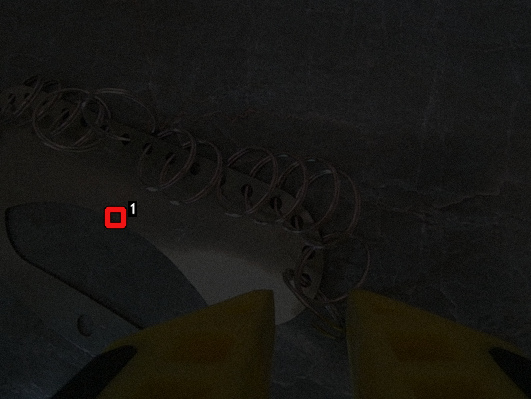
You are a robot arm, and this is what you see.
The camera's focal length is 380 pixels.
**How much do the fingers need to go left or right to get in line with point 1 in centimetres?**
left by 7.0 cm

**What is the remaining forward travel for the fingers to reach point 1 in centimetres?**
~4.3 cm

